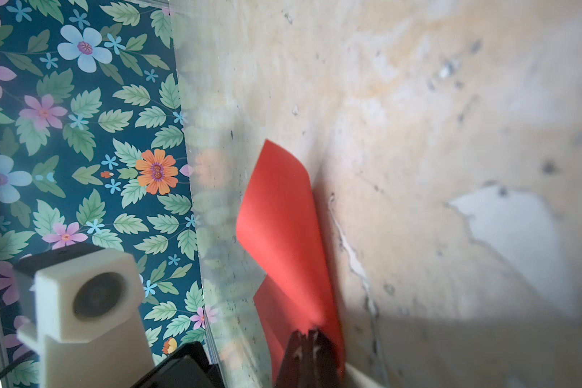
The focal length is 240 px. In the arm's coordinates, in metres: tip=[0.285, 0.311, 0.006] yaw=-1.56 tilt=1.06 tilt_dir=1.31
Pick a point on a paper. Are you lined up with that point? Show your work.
Paper: at (280, 219)
Spot straight below the gripper: (318, 336)
Gap right in the image ≈ 0.002 m
Gap up in the image ≈ 0.049 m
Image right, in the arm's axes = (cos(yaw), sin(yaw)) = (cos(-1.56), sin(-1.56)) = (0.011, -1.000)
Image up, in the arm's axes = (-sin(yaw), cos(yaw)) = (1.000, 0.011)
Move = gap right × image right + gap up × image up = 0.002 × (0.011, -1.000) + 0.049 × (1.000, 0.011) = (0.049, -0.001) m
Target = tip + move = (0.285, 0.311) + (0.049, -0.001) = (0.334, 0.310) m
Length of the move = √(0.049² + (-0.001)²) = 0.049 m
Lined up (within 0.02 m)? 0.049 ≥ 0.02, so no
